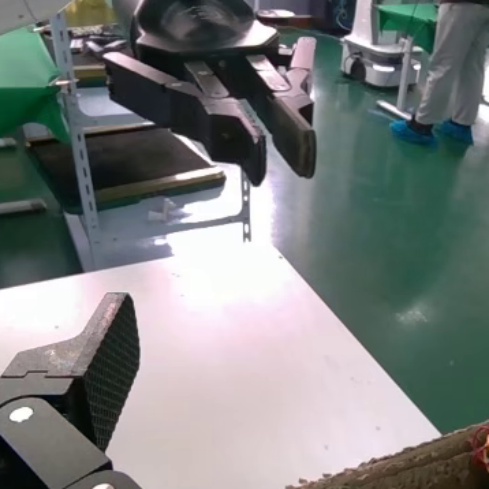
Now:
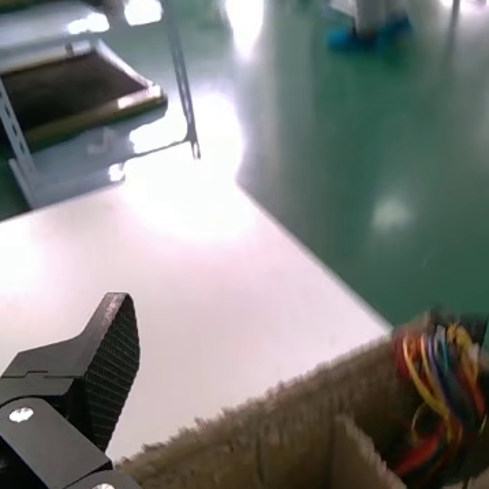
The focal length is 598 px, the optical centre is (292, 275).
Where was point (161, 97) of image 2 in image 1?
[220, 175]
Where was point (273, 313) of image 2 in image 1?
[325, 393]
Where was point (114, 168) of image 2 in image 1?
[171, 236]
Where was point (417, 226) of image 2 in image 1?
[445, 325]
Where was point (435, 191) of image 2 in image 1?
[465, 293]
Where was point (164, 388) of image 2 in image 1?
[220, 451]
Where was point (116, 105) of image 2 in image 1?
[179, 178]
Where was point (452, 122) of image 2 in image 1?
[486, 229]
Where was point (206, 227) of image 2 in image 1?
[266, 304]
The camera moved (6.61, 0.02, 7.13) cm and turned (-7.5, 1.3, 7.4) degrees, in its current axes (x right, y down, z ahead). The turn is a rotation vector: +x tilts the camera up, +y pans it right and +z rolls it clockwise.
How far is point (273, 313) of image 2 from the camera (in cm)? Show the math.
Same point in image 1: (325, 393)
Lens distortion: small
Without the rotation = (325, 393) rotated by (7.5, -1.3, -7.4) degrees = (321, 309)
Disparity in x = 321 − 273 = 48 px
Pixels from centre = 321 − 292 = 29 px
Depth = (focal length × move right − pixels from centre × move ahead) / disparity = (598 × 6.61 − 29 × 7.13) / 48 = (3952.78 − 206.77) / 48 = 3746.01 / 48 = 78.0 cm
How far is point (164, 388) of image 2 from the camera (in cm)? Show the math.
Same point in image 1: (220, 451)
Lens distortion: small
Without the rotation = (220, 451) rotated by (7.5, -1.3, -7.4) degrees = (226, 378)
Disparity in x = 226 − 164 = 62 px
Pixels from centre = 226 − 292 = -66 px
Depth = (focal length × move right − pixels from centre × move ahead) / disparity = (598 × 6.61 − (-66) × 7.13) / 62 = (3952.78 − (-470.58)) / 62 = 4423.36 / 62 = 71.3 cm
